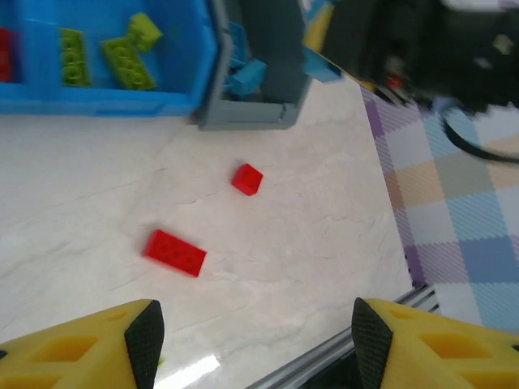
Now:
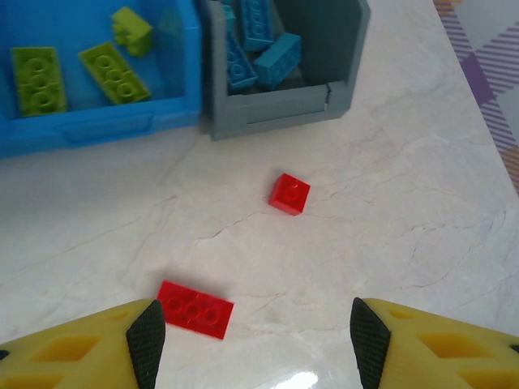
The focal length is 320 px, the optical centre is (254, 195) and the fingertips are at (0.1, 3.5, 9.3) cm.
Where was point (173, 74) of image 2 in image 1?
[175, 74]
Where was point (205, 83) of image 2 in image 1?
[208, 87]
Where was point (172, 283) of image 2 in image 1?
[162, 231]
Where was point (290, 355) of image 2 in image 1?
[239, 297]
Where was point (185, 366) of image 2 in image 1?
[166, 297]
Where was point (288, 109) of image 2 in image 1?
[255, 117]
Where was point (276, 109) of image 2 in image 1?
[248, 115]
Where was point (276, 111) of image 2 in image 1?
[247, 116]
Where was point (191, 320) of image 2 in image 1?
[175, 261]
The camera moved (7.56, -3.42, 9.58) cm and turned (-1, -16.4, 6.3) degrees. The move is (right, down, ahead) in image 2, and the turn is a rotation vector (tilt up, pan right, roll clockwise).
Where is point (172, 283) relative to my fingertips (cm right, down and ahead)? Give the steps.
In image 1: (162, 231)
Lens distortion: small
Without the rotation = (162, 231) rotated by (1, 16.4, -6.3) degrees = (260, 229)
Parallax in x = 260 - 172 = 88 px
Pixels from centre = 260 - 254 = 6 px
Depth = (focal length * move right - pixels from centre * move ahead) / parallax = (320 * 7.56 - 6 * 9.58) / 88 = (2419.2 - 57.48) / 88 = 2361.72 / 88 = 26.8 cm
Right of the camera = (x - centre x) * depth / focal length = (172 - 254) * 26.8 / 320 = -6.9 cm
Down from the camera = (y - centre y) * depth / focal length = (283 - 195) * 26.8 / 320 = 7.4 cm
From the fingertips = (right, down, depth) - fingertips = (-6.9, 7.4, 26.8) - (0.1, 3.5, 9.3) = (-7.0, 3.9, 17.5) cm
Between the fingers? no
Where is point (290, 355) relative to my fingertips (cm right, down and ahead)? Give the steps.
In image 1: (239, 297)
Lens distortion: small
Without the rotation = (239, 297) rotated by (1, 16.4, -6.3) degrees = (343, 290)
Parallax in y = 290 - 355 = -65 px
Pixels from centre = 290 - 195 = 95 px
Depth = (focal length * move down - pixels from centre * move ahead) / parallax = (320 * (-3.42) - 95 * 9.58) / (-65) = (-1094.4 - 910.1) / (-65) = -2004.5 / (-65) = 30.8 cm
Right of the camera: about 3.5 cm
Down from the camera: about 15.6 cm
From the fingertips = (right, down, depth) - fingertips = (3.5, 15.6, 30.8) - (0.1, 3.5, 9.3) = (3.4, 12.1, 21.5) cm
Between the fingers? no
